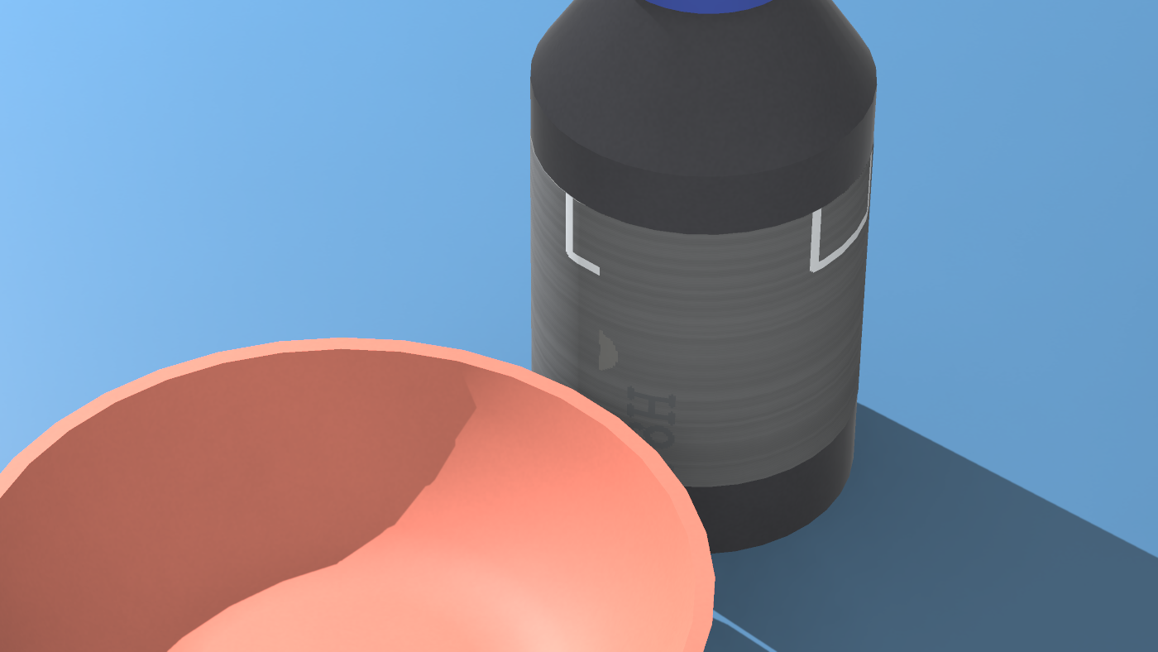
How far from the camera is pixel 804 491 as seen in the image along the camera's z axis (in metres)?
0.644

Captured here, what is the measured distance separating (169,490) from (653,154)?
102mm

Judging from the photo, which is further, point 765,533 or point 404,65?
point 404,65

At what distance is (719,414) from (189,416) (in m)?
0.087

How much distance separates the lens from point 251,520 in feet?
2.091

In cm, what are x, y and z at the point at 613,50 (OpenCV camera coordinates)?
(0.5, -4.3, 59.8)

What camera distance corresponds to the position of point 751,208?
599mm

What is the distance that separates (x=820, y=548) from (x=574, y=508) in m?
0.045

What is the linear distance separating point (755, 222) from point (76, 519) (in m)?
0.120

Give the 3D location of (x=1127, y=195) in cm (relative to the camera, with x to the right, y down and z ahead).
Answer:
(10.2, -2.4, 72.1)

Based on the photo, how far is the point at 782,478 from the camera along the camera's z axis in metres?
0.639

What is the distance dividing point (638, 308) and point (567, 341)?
0.064 ft

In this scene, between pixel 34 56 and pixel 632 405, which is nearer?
pixel 632 405

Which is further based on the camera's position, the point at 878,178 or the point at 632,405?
the point at 878,178

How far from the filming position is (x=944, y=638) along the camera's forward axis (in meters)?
0.628

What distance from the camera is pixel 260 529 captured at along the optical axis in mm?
637

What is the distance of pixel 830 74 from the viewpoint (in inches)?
23.71

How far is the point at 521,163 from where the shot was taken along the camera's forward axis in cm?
72.9

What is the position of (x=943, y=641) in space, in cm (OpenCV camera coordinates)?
(5.9, 5.1, 62.8)

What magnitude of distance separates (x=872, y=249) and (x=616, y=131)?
0.122 metres

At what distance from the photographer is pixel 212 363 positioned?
63.7cm
